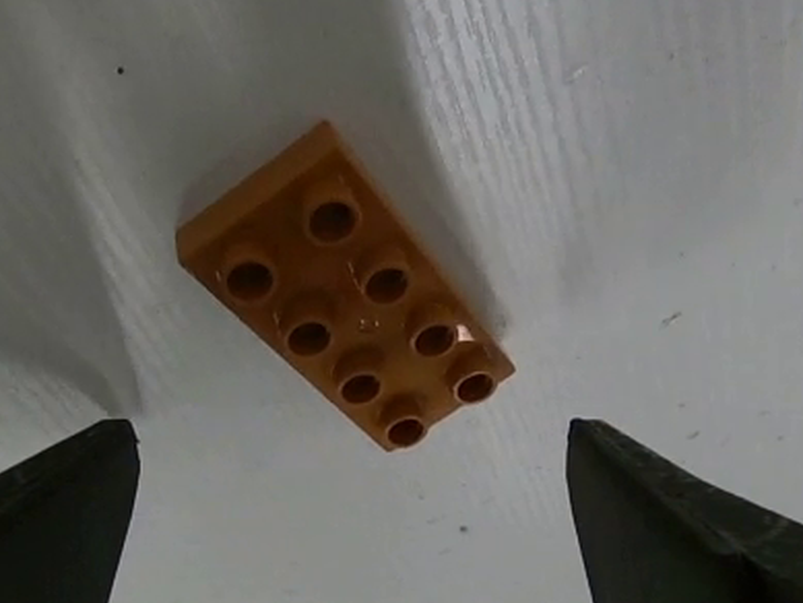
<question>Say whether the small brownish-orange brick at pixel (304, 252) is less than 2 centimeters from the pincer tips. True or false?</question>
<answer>False.</answer>
